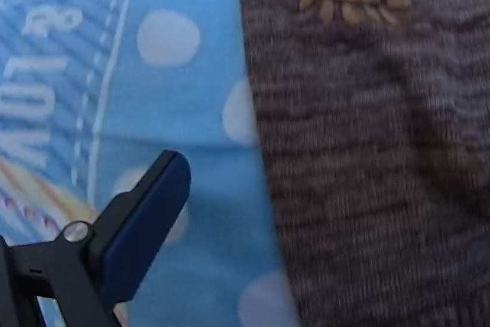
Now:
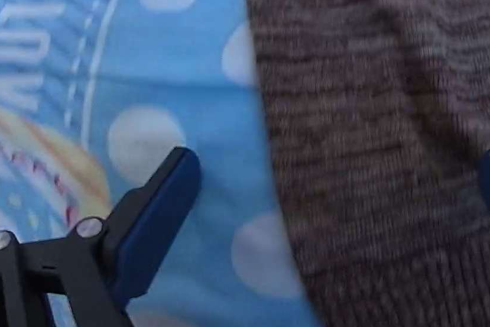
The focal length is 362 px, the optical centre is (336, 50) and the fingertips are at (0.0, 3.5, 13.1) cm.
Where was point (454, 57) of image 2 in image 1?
[465, 103]
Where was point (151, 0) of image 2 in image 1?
[150, 54]
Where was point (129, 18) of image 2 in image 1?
[130, 73]
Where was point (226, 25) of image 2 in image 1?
[225, 80]
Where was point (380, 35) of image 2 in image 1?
[385, 84]
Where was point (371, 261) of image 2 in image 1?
[377, 319]
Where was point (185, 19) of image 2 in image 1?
[184, 74]
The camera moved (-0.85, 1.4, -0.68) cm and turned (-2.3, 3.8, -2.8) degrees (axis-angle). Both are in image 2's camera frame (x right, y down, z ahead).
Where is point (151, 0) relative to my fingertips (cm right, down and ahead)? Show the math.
In image 1: (150, 54)
Lens distortion: large, but it has little effect on this depth
With the camera's turn undone = (150, 54) rotated by (2.3, -3.8, 2.8) degrees = (119, 29)
Shift in x = 119 − 151 = -32 px
Pixels from centre = 119 − 336 = -217 px
Depth = (focal length × move right − pixels from centre × move ahead) ÷ shift = (362 × (-0.85) − (-217) × (-0.68)) ÷ (-32) = (-307.7 − 147.56) ÷ (-32) = -455.26 ÷ (-32) = 14.2 cm
Right of the camera ≈ -8.1 cm
Down from the camera ≈ -2.2 cm
Offset = (right, down, depth) − fingertips = (-8.1, -2.2, 14.2) − (0.0, 3.5, 13.1) = (-8.1, -5.7, 1.1) cm
Would closing now pinch that exact spot? no
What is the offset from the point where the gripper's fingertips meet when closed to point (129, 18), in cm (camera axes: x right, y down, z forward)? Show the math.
In image 1: (130, 73)
Lens distortion: large, but it has little effect on this depth
With the camera's turn undone = (130, 73) rotated by (2.3, -3.8, 2.8) degrees = (97, 48)
Shift in x = 97 − 129 = -32 px
Pixels from centre = 97 − 336 = -239 px
Depth = (focal length × move right − pixels from centre × move ahead) ÷ shift = (362 × (-0.85) − (-239) × (-0.68)) ÷ (-32) = (-307.7 − 162.52) ÷ (-32) = -470.22 ÷ (-32) = 14.7 cm
Right of the camera ≈ -9.5 cm
Down from the camera ≈ -1.5 cm
Offset = (right, down, depth) − fingertips = (-9.5, -1.5, 14.7) − (0.0, 3.5, 13.1) = (-9.5, -5.0, 1.6) cm
Would closing now pinch that exact spot? no
